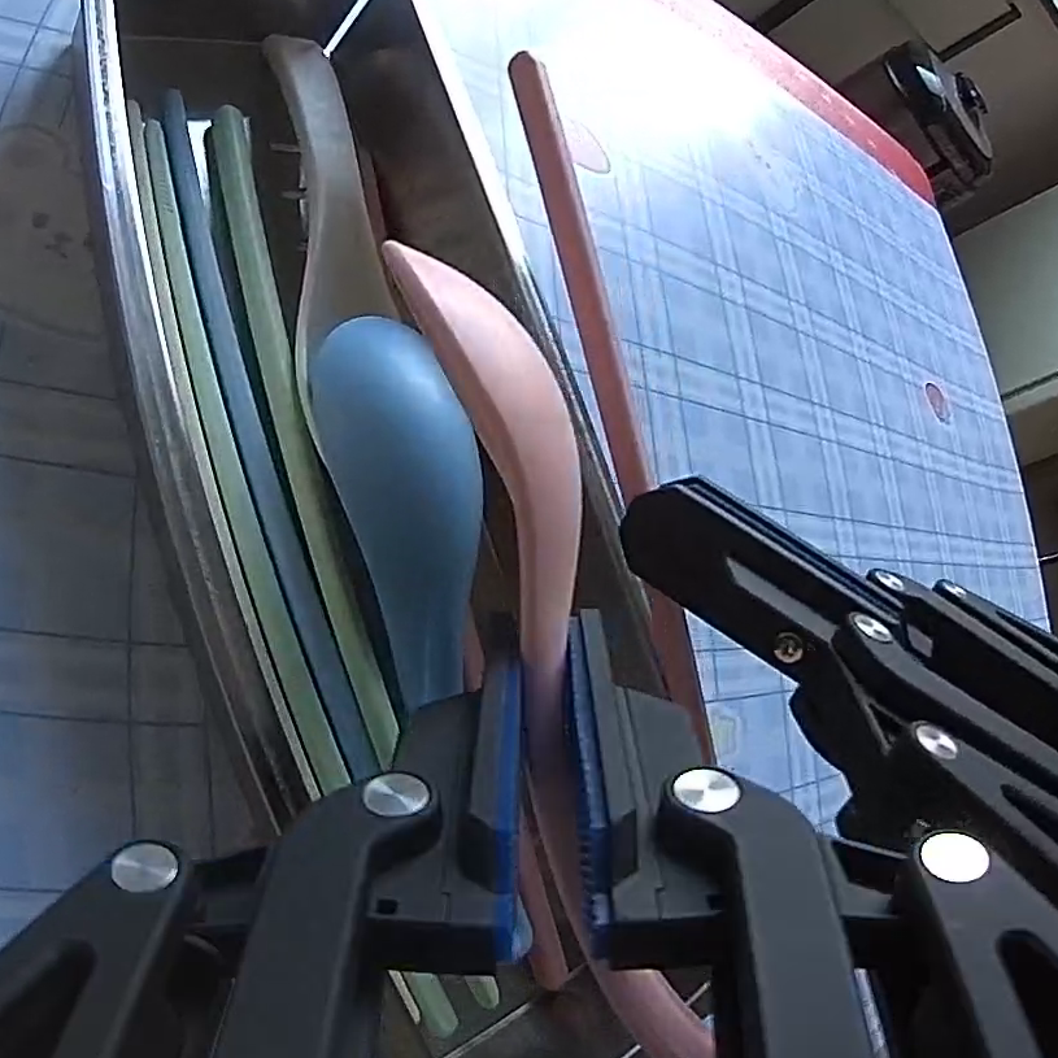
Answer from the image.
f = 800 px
<question>Which side edge of the frame is the steel utensil tray at pixel 108,134 closest to: right or left?</question>
<answer>left</answer>
<question>Two claims: the pink spoon at pixel 505,404 is to the left of the grey spoon at pixel 322,159, or the pink spoon at pixel 505,404 is to the right of the grey spoon at pixel 322,159, from the camera's view. Which direction appears in the true claim: right or left?</question>
<answer>right</answer>
<question>When shrinking the frame from the left edge only, which survives the crop longest, the grey spoon at pixel 322,159 or the pink spoon at pixel 505,404?</question>
<answer>the pink spoon</answer>
